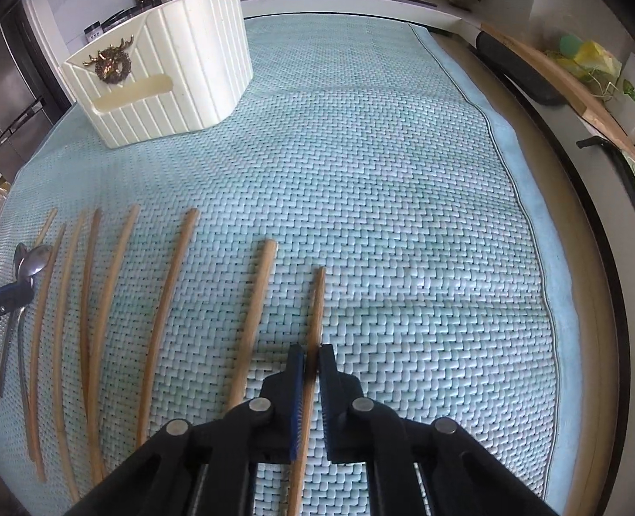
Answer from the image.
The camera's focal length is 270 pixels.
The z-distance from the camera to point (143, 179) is 0.165 metres.
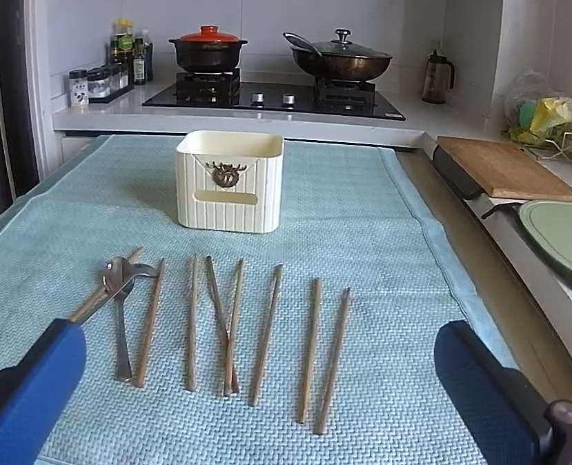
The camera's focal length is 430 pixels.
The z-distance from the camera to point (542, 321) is 0.457 metres.
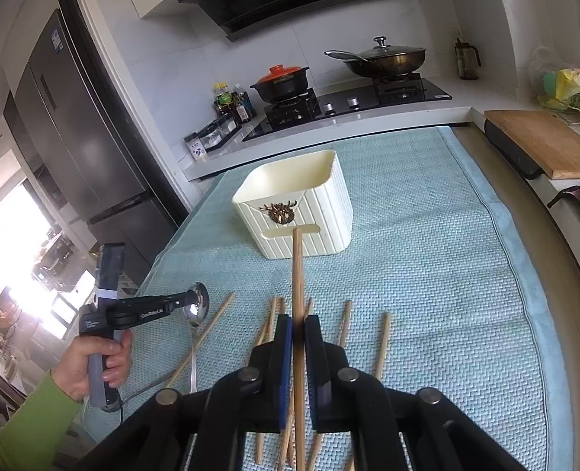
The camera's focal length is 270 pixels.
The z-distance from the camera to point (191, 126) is 0.985 metres.
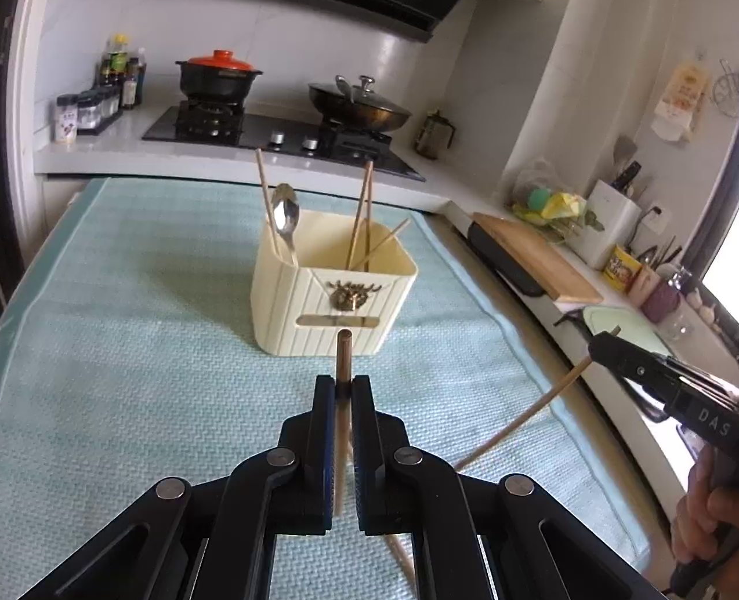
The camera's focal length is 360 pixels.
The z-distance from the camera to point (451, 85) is 1.139 metres.
